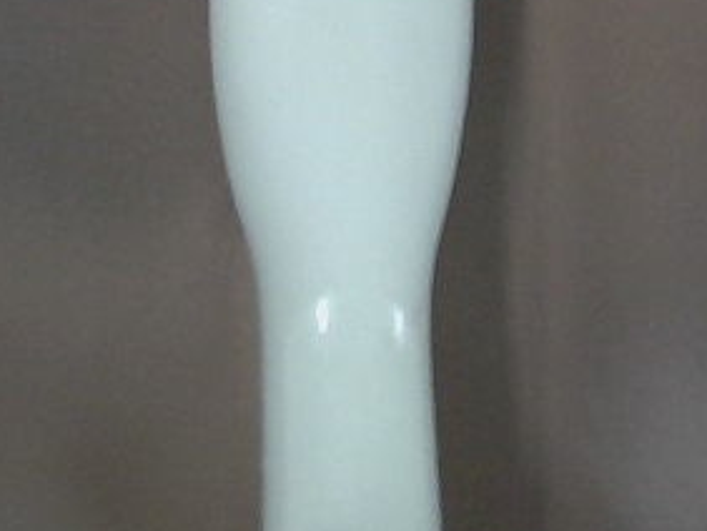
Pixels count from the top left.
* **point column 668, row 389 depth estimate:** 0.256 m
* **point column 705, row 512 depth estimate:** 0.257 m
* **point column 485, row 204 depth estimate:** 0.250 m
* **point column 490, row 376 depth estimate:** 0.250 m
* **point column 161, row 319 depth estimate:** 0.238 m
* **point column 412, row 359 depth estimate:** 0.162 m
